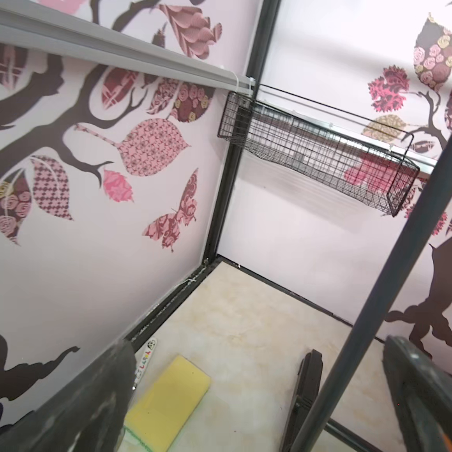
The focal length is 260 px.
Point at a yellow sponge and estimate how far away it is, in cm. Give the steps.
Location: (167, 401)
Edges: (148, 390), (186, 419)
Span in the image = sqrt((186 - 148)**2 + (419 - 390)**2) = 48 px
Real span ~ 6.9 cm
Depth = focal length * real span / span in the image = 260 * 6.9 / 48 = 37.4 cm
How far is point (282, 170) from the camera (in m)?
0.669
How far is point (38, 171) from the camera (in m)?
0.264
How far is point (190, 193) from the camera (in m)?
0.569
